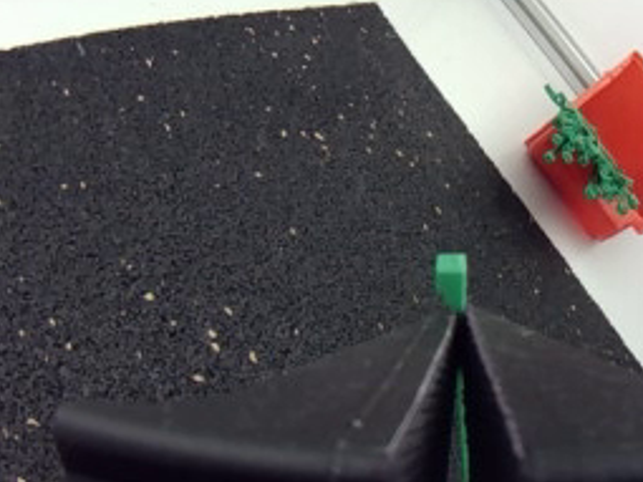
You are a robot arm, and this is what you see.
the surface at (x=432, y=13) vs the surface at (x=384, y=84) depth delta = 14.6 centimetres.
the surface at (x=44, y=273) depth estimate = 23.9 centimetres.
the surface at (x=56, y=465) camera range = 20.5 centimetres.
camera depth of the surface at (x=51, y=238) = 24.9 centimetres.
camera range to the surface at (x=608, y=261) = 55.2 centimetres.
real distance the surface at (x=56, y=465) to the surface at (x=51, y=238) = 10.1 centimetres.
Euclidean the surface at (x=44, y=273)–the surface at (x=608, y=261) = 53.1 centimetres.
